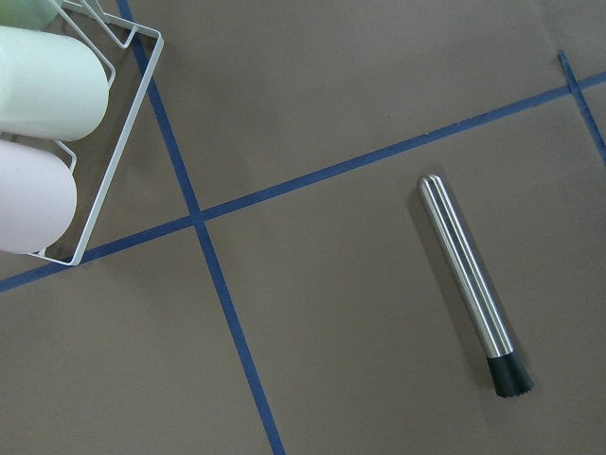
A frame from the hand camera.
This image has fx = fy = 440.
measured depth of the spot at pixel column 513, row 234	0.42 meters.
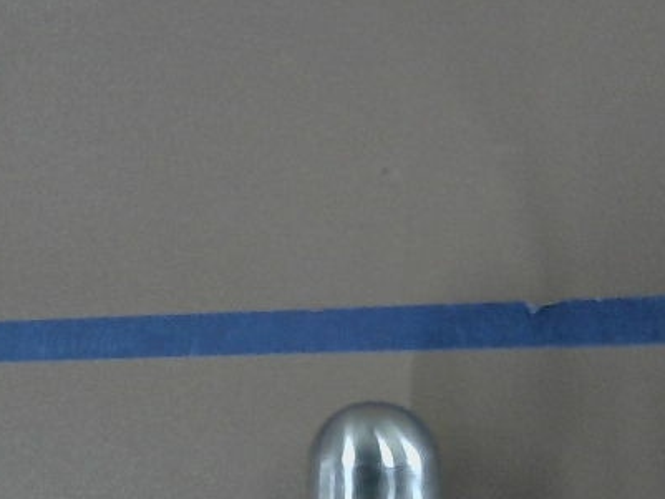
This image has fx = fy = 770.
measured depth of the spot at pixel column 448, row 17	0.17 meters.
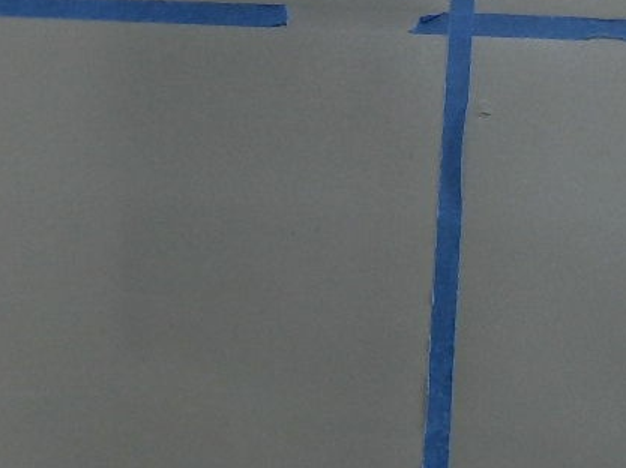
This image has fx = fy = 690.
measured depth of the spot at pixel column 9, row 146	0.30 meters.
